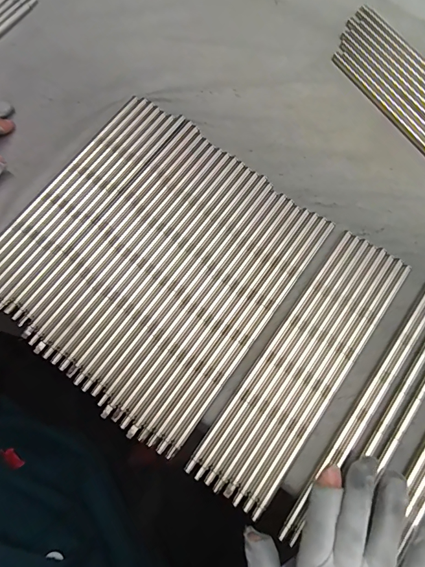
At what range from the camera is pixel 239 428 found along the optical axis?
0.275 m

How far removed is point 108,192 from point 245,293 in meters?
0.148

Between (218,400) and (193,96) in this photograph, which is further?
(193,96)

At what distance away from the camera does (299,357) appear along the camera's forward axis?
0.950ft

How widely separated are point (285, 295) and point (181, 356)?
0.096 m

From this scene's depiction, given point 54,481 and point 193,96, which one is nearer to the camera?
point 54,481

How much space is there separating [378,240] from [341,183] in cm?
6.1

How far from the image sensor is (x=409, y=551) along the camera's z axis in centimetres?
23.9

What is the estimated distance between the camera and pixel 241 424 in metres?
0.276

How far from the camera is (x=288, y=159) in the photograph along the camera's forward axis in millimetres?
349

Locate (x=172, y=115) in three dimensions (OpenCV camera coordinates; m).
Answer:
(-0.037, -0.156, 0.354)

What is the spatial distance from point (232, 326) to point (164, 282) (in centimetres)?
6.5

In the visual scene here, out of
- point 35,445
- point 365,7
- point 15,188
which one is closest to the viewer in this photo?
point 35,445

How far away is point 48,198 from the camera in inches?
12.90

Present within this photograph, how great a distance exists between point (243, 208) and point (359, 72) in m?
0.195

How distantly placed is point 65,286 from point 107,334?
2.10 inches

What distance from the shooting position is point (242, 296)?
0.996 feet

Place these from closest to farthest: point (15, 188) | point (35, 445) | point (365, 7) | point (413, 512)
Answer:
point (413, 512), point (35, 445), point (15, 188), point (365, 7)

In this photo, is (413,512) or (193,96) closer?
(413,512)

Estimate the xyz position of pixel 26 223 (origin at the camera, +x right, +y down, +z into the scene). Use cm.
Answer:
(-15.5, -5.0, 32.0)

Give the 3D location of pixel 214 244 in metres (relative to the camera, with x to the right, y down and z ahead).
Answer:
(0.002, -0.032, 0.317)

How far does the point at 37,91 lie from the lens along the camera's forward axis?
367 mm

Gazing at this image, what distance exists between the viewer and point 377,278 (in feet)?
1.017
